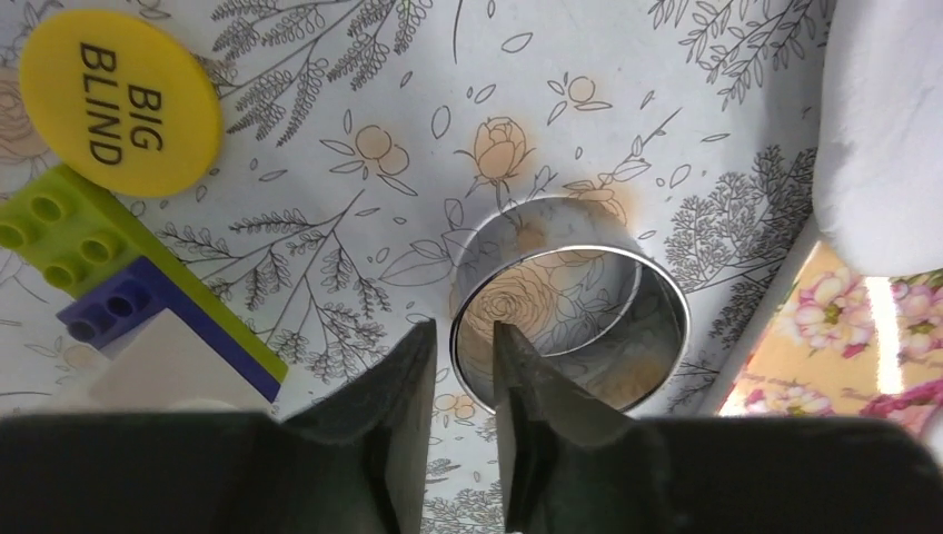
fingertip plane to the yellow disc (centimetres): 3.9
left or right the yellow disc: left
